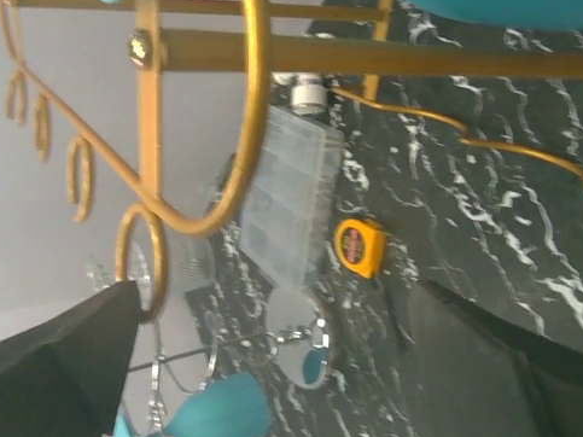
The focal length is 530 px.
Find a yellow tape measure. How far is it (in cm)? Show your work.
Pixel: (360, 240)
Edges: (353, 270), (364, 219)
Apparent size = √((364 - 353)² + (270 - 219)²) = 52 px
True size ≈ 5.7 cm
Distance = focal length · true size / apparent size = 530 · 5.7 / 52 = 58.1 cm
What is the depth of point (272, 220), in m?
0.649
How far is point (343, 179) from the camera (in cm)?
58.6
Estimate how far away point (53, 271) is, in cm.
90.7
